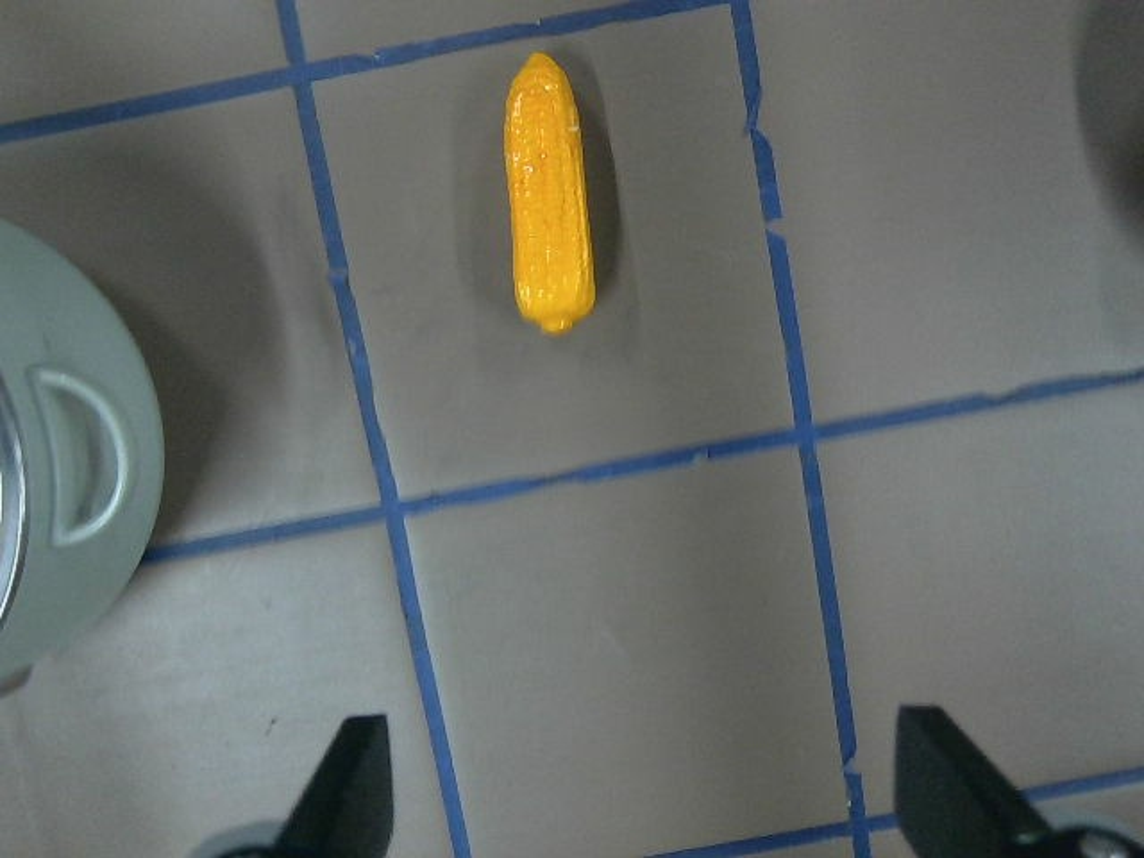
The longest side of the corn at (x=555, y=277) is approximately 13.9 cm.
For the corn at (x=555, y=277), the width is 3.7 cm.
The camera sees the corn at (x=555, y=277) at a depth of 41.2 cm.
